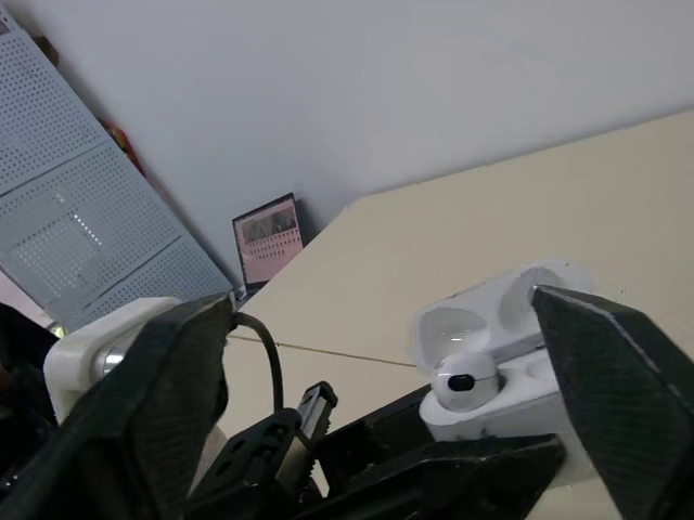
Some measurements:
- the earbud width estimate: 1.7 cm
